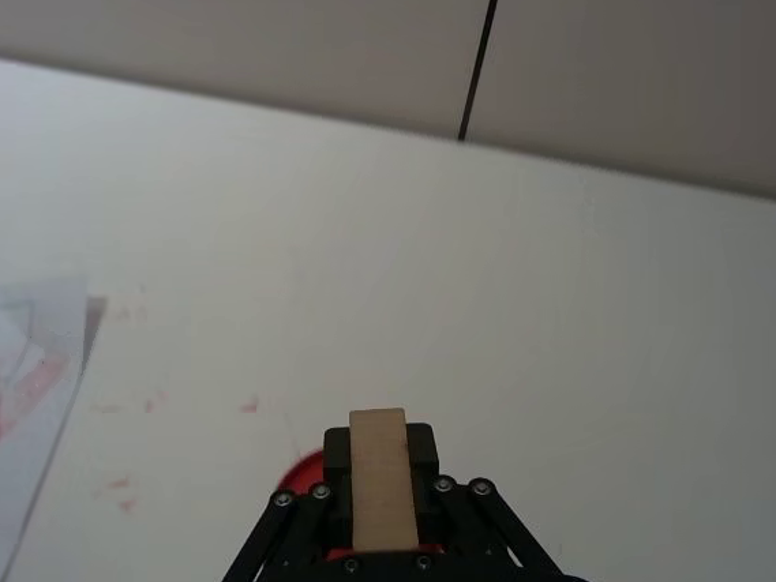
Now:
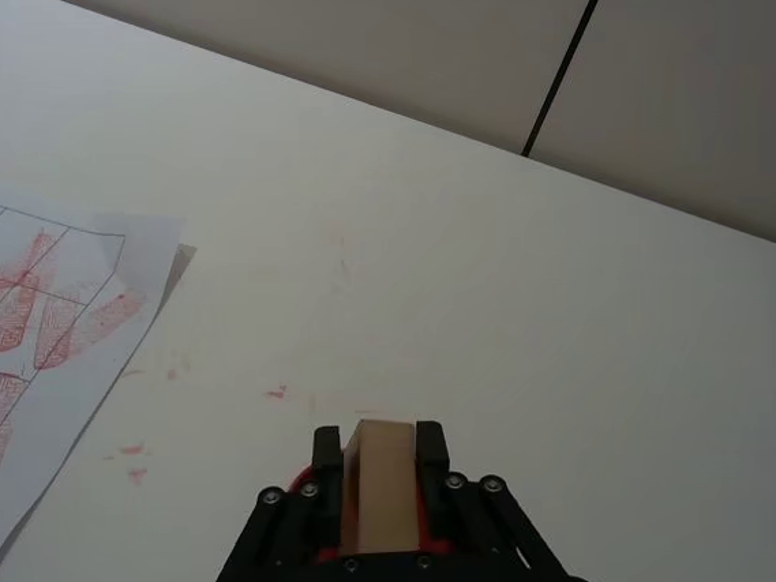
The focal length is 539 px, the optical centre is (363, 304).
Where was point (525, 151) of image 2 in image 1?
[461, 134]
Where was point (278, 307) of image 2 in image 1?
[240, 324]
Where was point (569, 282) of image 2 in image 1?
[516, 255]
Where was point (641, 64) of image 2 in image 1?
[552, 37]
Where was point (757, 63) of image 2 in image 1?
[656, 22]
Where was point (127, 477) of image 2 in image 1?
[117, 511]
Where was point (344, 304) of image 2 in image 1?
[303, 311]
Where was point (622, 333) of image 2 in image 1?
[571, 295]
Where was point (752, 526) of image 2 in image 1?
[709, 457]
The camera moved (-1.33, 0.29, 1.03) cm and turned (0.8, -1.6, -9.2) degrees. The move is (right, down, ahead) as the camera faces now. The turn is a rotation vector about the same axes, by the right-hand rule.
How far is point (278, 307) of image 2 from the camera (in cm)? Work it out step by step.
Same point in image 1: (240, 324)
Lens distortion: small
Without the rotation = (240, 324) rotated by (-0.8, 1.6, 9.2) degrees = (253, 313)
Shift in x = 253 - 278 = -25 px
Pixels from centre = 253 - 363 = -110 px
Depth = (focal length * move right - pixels from centre * move ahead) / shift = (539 * (-1.33) - (-110) * 1.03) / (-25) = (-716.87 - (-113.3)) / (-25) = -603.57 / (-25) = 24.1 cm
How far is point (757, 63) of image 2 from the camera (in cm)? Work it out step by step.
Same point in image 1: (656, 22)
Lens distortion: small
Without the rotation = (656, 22) rotated by (-0.8, 1.6, 9.2) degrees = (715, 79)
Shift in x = 715 - 757 = -42 px
Pixels from centre = 715 - 363 = 352 px
Depth = (focal length * move right - pixels from centre * move ahead) / shift = (539 * (-1.33) - 352 * 1.03) / (-42) = (-716.87 - 362.56) / (-42) = -1079.43 / (-42) = 25.7 cm
